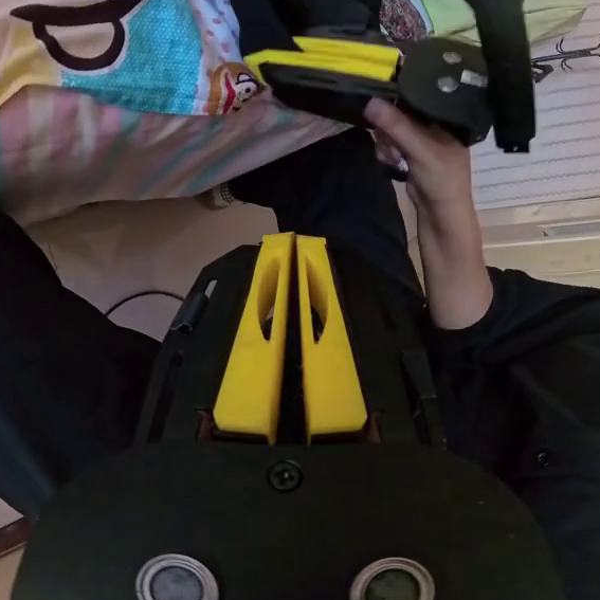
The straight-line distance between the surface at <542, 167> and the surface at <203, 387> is 271.2 centimeters.
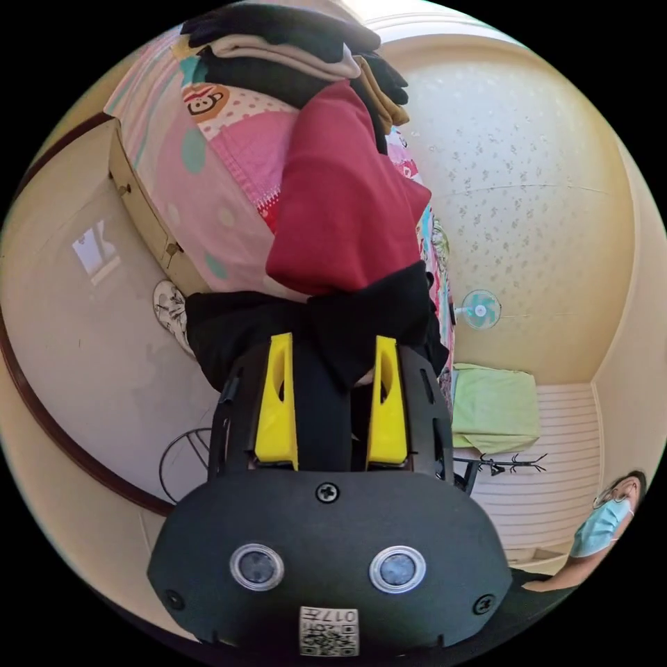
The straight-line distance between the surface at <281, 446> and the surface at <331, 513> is 3.0 centimeters.
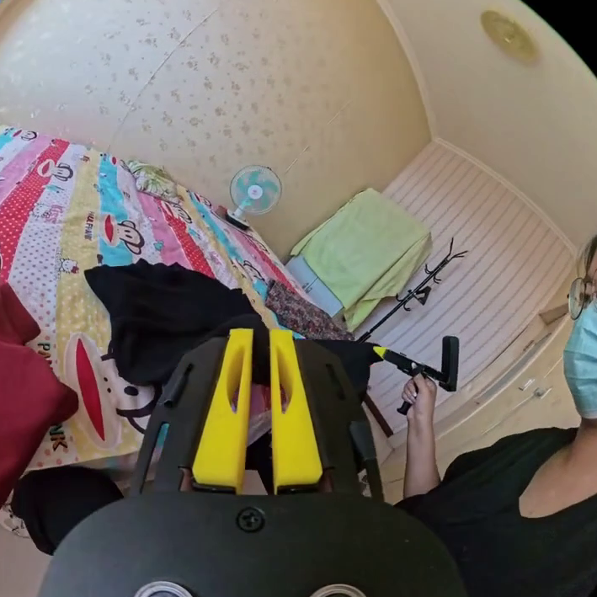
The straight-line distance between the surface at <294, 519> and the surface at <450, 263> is 281.5 centimeters.
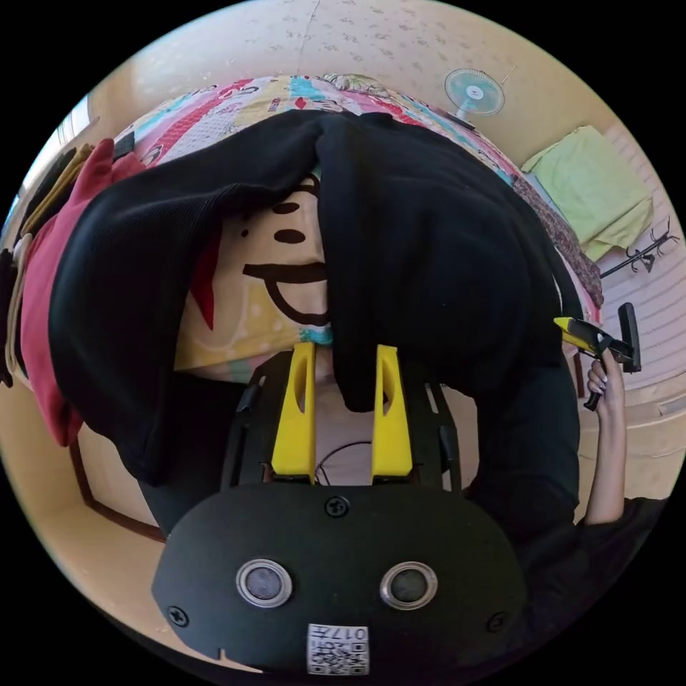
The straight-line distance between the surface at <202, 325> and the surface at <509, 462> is 44.3 centimeters.
